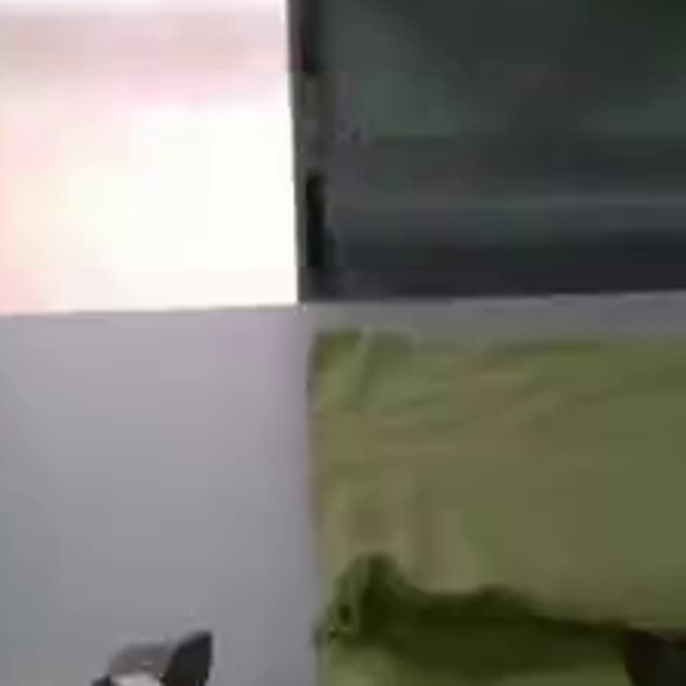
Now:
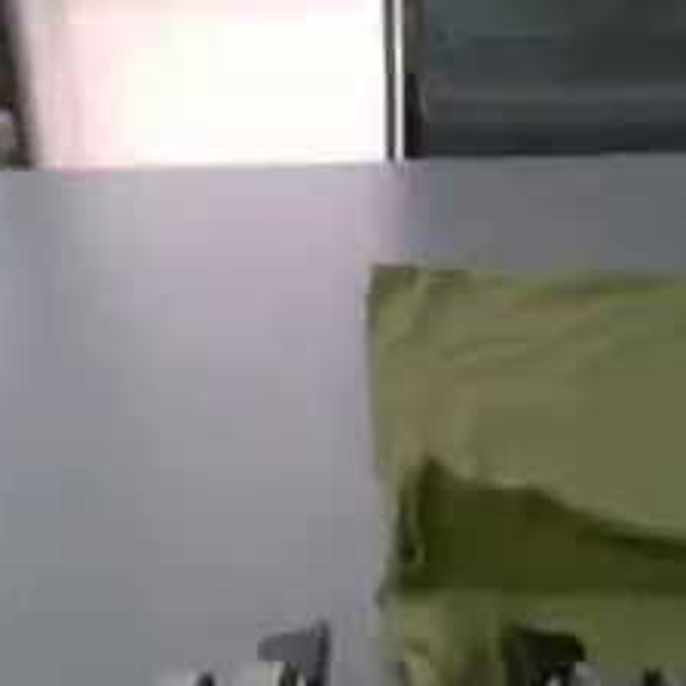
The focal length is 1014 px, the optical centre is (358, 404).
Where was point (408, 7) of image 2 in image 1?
[309, 108]
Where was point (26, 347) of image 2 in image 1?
out of view
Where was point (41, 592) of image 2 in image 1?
out of view
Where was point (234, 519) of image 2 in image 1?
out of view
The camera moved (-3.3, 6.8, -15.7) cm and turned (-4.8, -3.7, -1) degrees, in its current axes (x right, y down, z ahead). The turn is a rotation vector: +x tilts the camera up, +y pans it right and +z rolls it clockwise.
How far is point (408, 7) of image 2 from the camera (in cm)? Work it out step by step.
Same point in image 1: (309, 108)
Lens distortion: small
With the camera's turn undone = (309, 108) rotated by (4.8, 3.7, 1) degrees = (380, 13)
Disparity in x = 380 - 408 = -28 px
Pixels from centre = 380 - 358 = 22 px
Depth = (focal length * move right - pixels from centre * move ahead) / disparity = (1014 * (-3.3) - 22 * (-15.7)) / (-28) = (-3346.2 - (-345.4)) / (-28) = -3000.8 / (-28) = 107.2 cm
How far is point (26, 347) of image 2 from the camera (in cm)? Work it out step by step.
Same point in image 1: out of view, so can't triangulate
Estimated depth: about 43.2 cm
